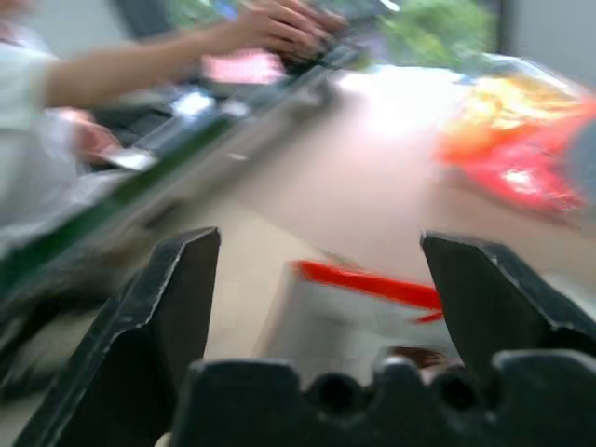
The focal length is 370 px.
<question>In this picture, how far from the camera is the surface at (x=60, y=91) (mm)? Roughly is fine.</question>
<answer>517 mm</answer>
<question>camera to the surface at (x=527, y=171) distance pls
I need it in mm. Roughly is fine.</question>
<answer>338 mm</answer>
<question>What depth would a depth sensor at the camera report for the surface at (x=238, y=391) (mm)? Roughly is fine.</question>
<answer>48 mm</answer>
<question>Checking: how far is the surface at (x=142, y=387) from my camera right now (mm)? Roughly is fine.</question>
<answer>63 mm</answer>
